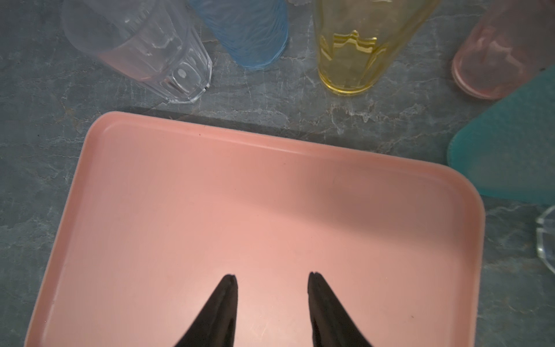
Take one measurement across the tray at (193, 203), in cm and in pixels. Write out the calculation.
Actual size ≈ 39.3 cm
Opposite edges: (58, 229), (483, 229)
Size in the image = 483 - 58 = 425 px
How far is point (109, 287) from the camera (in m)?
0.203
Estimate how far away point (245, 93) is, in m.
0.207
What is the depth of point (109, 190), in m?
0.218
